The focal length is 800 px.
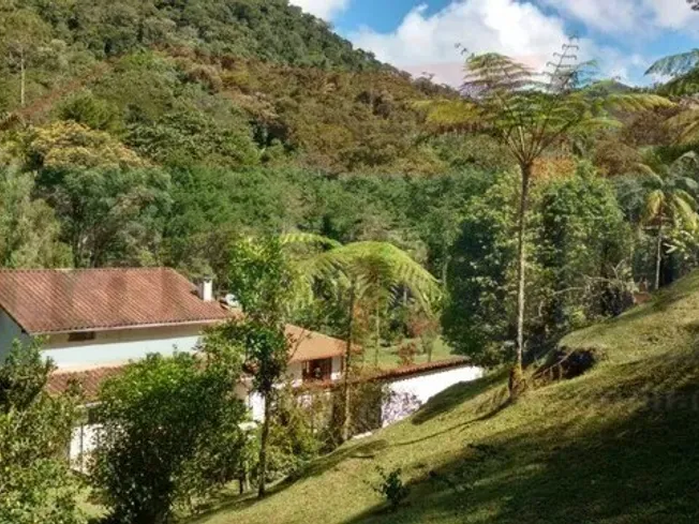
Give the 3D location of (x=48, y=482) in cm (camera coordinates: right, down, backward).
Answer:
(-252, 185, -678)

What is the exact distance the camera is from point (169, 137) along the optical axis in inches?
1510

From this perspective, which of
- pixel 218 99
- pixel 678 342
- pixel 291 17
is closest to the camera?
pixel 678 342

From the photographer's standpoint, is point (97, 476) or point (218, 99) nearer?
point (97, 476)

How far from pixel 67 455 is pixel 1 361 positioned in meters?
8.94

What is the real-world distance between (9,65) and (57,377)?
90.8ft

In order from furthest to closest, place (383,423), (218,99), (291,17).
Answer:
1. (291,17)
2. (218,99)
3. (383,423)

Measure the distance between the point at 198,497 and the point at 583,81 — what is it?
7528mm

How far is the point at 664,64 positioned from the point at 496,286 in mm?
10191

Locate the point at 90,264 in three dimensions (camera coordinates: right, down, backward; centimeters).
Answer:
(-999, 8, -3122)

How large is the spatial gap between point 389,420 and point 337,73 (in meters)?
45.6

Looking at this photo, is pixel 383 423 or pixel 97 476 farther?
pixel 383 423

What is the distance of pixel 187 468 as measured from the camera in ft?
31.8

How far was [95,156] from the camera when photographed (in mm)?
32078

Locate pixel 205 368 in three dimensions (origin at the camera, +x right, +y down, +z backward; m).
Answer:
(-1.87, 1.38, -10.44)

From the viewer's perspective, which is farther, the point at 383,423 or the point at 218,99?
the point at 218,99

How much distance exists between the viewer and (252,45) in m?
65.1

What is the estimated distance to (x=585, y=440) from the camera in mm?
7161

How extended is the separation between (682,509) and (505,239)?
15080mm

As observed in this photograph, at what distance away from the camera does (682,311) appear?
9686mm

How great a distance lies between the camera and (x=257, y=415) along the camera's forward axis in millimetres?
19806

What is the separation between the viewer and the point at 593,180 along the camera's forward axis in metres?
20.1

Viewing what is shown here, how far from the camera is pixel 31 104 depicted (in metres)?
38.3
